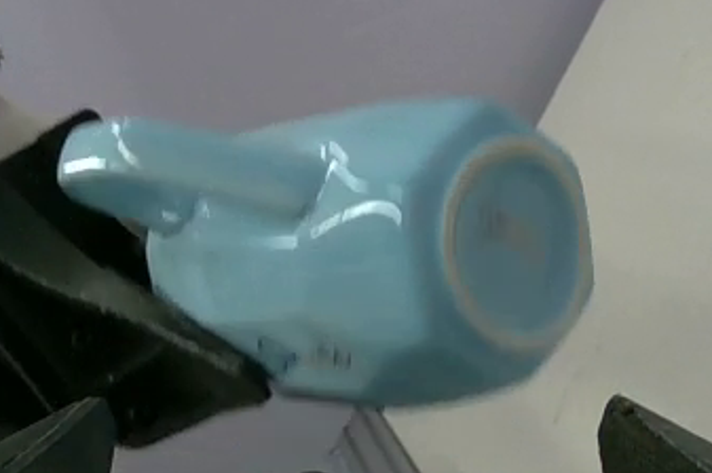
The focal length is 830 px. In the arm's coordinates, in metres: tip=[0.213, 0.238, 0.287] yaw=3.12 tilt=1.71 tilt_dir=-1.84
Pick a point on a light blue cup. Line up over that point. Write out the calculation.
Light blue cup: pixel (391, 252)
Where the gripper would land: right of the picture
Error right in the picture ≈ 0.020 m (measured parallel to the ground, though from here the point appears left of the landing spot)
Error up in the picture ≈ 0.020 m
Picture right, in the arm's axes = (cos(yaw), sin(yaw)) = (cos(3.12), sin(3.12)) = (-1.000, 0.022)
Picture up, in the arm's axes = (-sin(yaw), cos(yaw)) = (-0.022, -1.000)
Move = error right × picture right + error up × picture up = 0.020 × (-1.000, 0.022) + 0.020 × (-0.022, -1.000) = (-0.020, -0.020) m
New position = tip + move = (0.213, 0.238) + (-0.020, -0.020) = (0.193, 0.218) m
Distance to move = √((-0.020)² + (-0.020)²) = 0.028 m
Lined up before moving (within 0.02 m)? 0.028 ≥ 0.02, so no
